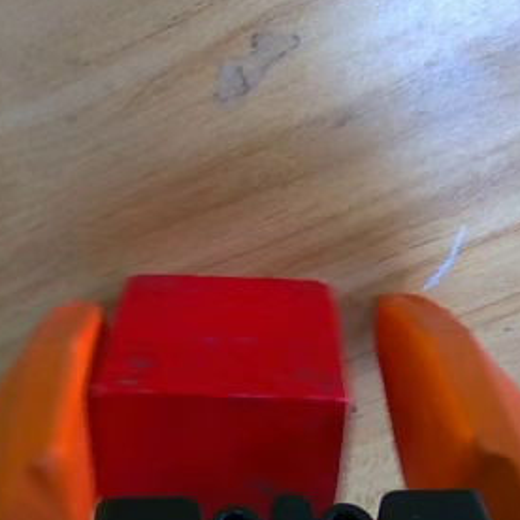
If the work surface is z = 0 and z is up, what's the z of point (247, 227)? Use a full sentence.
Point (247, 227) is 0.000 m above the work surface.

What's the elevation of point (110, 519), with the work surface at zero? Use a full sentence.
Point (110, 519) is 0.078 m above the work surface.

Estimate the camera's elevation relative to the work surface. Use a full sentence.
The camera is 0.133 m above the work surface.

